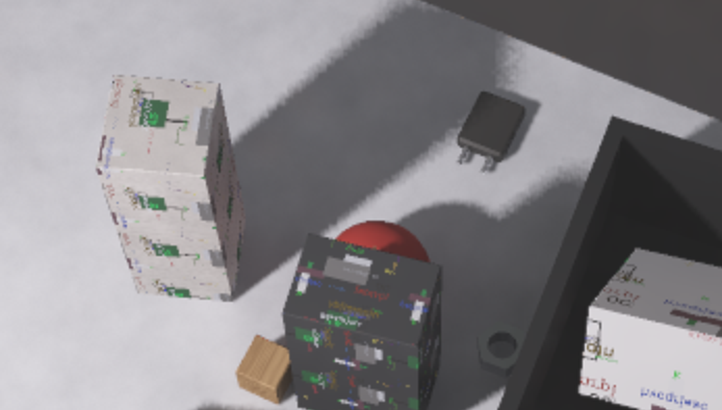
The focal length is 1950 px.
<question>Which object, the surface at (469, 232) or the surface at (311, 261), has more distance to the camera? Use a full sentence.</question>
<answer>In terms of distance to the camera, between the surface at (469, 232) and the surface at (311, 261) the larger belongs to the surface at (469, 232).</answer>
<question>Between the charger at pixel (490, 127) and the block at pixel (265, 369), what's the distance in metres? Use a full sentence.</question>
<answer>The Euclidean distance from the charger at pixel (490, 127) to the block at pixel (265, 369) measures 0.26 m.</answer>
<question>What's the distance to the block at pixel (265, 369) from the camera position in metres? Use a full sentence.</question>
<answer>Seen from the camera, the block at pixel (265, 369) lies at a depth of 1.35 m.</answer>
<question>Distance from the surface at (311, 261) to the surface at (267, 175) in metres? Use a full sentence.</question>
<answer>Between the surface at (267, 175) and the surface at (311, 261), the distance is 0.23 m.</answer>
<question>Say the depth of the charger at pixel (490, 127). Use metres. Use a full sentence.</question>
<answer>The distance between the camera and the charger at pixel (490, 127) comes out to 1.45 m.</answer>
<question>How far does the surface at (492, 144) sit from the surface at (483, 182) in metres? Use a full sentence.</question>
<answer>The surface at (483, 182) and the surface at (492, 144) sit about 0.03 m from each other.</answer>
